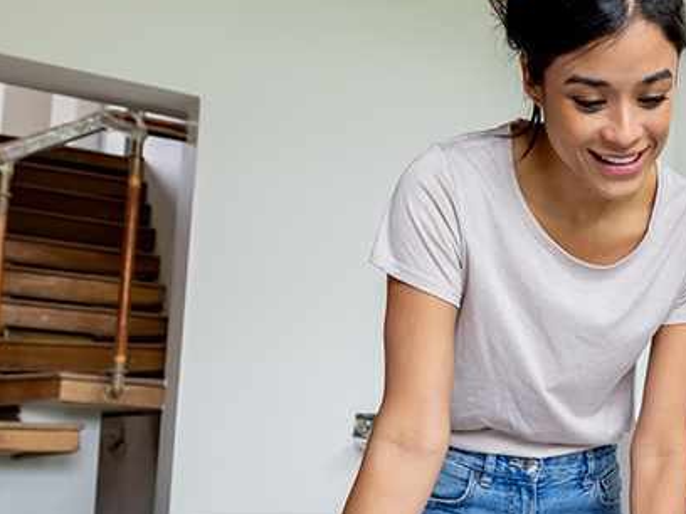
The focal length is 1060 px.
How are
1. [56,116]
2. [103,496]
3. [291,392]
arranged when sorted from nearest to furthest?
[291,392] < [103,496] < [56,116]

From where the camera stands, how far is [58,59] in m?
3.28

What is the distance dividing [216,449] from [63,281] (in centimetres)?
133

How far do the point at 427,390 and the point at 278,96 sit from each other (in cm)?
247

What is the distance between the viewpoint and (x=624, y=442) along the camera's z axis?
3.55 m

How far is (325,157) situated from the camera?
350 centimetres

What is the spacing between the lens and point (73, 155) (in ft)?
17.2

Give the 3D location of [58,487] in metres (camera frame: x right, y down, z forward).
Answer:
(-0.90, 0.75, 3.59)

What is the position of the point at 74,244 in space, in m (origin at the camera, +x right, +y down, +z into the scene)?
(-1.09, -0.04, 4.68)

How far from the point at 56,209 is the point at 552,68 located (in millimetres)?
4134

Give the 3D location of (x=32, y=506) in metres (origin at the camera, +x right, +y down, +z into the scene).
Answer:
(-0.96, 0.79, 3.54)

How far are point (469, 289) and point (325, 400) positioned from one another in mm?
2200

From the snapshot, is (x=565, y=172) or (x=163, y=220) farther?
(x=163, y=220)

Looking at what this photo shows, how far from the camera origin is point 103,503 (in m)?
4.93

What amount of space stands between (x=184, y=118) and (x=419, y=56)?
31.8 inches

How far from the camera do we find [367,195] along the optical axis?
3519 mm

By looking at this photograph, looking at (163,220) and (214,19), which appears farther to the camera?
(163,220)

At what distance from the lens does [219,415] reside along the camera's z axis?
10.7 ft

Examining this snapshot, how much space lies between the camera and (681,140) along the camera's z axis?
12.5ft

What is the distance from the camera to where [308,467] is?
331 cm

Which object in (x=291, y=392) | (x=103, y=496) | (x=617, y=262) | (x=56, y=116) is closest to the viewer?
(x=617, y=262)

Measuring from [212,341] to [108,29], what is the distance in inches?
38.2

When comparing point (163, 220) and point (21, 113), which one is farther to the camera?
point (21, 113)
